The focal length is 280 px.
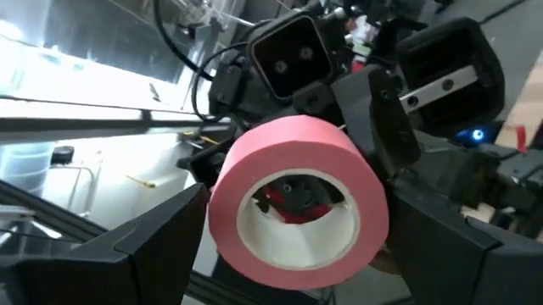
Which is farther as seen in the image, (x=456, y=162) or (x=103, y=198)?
(x=103, y=198)

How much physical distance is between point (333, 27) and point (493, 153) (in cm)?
51.7

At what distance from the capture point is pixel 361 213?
9.2cm

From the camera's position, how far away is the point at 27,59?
4.085ft

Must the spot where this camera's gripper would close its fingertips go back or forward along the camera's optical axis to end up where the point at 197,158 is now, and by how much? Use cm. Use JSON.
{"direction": "forward", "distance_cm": 6.0}

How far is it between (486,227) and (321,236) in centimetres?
5.6

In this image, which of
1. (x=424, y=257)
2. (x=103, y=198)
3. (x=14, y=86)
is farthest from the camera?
(x=103, y=198)

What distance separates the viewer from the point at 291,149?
84mm

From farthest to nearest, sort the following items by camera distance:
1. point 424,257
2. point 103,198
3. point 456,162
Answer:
point 103,198 > point 456,162 > point 424,257

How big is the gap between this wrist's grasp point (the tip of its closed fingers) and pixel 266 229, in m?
0.019

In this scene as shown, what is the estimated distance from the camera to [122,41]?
177.8cm

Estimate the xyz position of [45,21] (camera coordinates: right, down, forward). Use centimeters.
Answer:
(-107.0, -61.6, 129.7)

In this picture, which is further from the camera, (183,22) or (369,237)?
(183,22)

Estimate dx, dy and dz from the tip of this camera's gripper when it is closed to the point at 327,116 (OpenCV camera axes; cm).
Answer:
(1.9, -3.6, 3.3)

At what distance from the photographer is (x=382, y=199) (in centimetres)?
9.1

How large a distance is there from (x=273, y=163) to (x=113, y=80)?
1.962m

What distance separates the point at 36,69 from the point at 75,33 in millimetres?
292

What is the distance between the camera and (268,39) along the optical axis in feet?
0.541

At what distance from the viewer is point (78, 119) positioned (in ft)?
4.319

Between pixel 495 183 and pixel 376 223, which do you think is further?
pixel 495 183

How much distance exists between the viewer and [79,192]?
6.434 feet

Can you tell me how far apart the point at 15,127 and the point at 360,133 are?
134.8 cm

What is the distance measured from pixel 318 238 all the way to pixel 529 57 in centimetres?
244.4

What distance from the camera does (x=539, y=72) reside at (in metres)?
0.529

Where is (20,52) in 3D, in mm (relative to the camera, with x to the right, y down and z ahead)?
(-1117, -443, 1221)

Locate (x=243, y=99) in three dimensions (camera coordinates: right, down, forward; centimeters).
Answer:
(-1.8, -3.5, 18.6)

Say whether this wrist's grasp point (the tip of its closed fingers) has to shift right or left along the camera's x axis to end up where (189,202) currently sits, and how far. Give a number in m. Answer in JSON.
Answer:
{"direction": "left", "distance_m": 0.036}
